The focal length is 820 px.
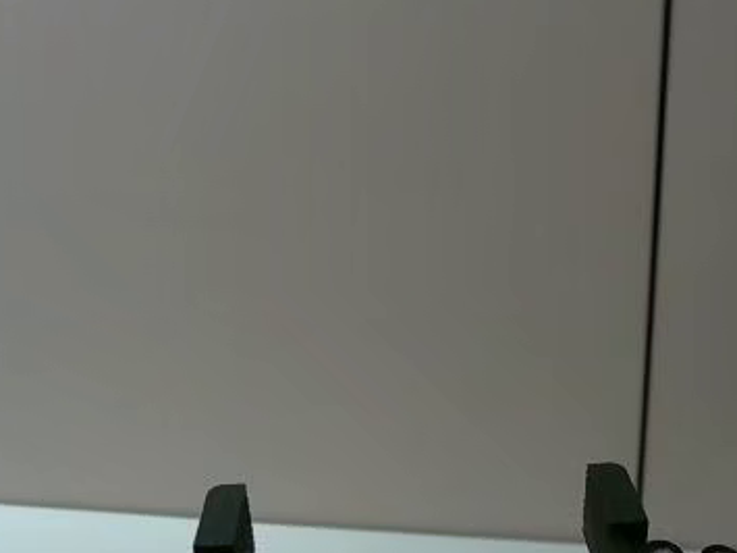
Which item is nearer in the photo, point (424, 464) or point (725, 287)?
point (725, 287)

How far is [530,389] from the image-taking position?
508 millimetres

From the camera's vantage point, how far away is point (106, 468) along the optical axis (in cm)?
60.9

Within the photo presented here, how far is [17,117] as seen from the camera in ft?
1.67

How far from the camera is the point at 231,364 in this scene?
21.53 inches

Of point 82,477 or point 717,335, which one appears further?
point 82,477

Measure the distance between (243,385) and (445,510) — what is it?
162 mm

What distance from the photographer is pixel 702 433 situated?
0.50 metres

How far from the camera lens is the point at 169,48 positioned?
1.538 feet

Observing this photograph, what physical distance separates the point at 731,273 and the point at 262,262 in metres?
0.28

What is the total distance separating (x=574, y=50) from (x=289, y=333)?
245mm

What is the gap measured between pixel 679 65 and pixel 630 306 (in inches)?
5.46

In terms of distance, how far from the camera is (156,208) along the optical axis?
511mm

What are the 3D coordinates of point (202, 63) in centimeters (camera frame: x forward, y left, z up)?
(46.8, 9.5, 12.2)

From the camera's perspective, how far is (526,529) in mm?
554

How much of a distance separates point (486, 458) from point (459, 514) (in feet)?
0.17

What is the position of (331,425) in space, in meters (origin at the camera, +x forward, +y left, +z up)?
(0.550, 0.024, -0.099)

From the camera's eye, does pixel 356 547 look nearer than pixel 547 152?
No

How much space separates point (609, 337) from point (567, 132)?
12.8 centimetres

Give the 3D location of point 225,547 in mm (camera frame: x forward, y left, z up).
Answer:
(148, 26, -49)

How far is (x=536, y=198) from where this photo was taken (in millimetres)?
456
